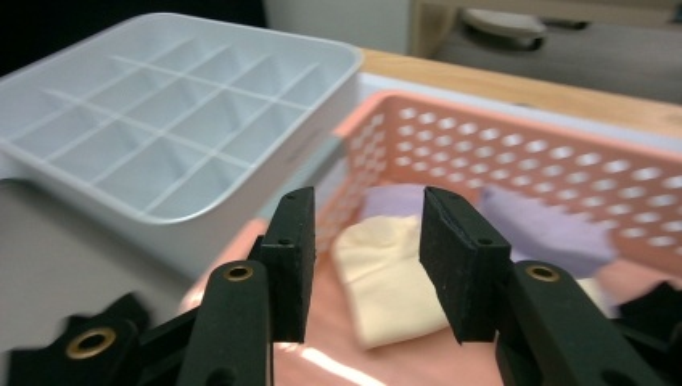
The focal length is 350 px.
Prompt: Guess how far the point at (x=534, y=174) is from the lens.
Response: 24.0 centimetres

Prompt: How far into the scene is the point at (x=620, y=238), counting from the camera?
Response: 23.6 centimetres

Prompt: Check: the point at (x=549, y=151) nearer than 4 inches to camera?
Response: No

